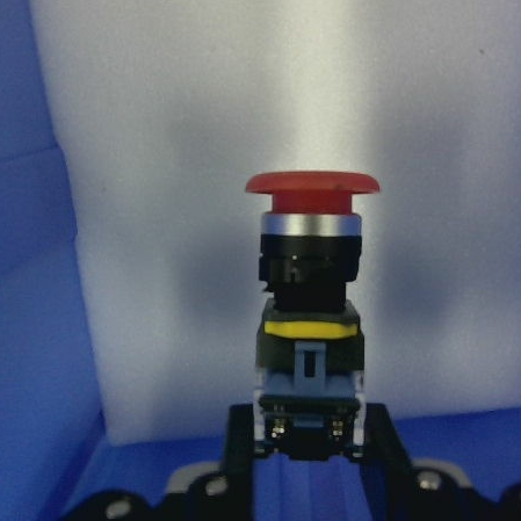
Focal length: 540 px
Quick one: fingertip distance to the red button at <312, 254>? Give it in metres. Approx. 0.059 metres
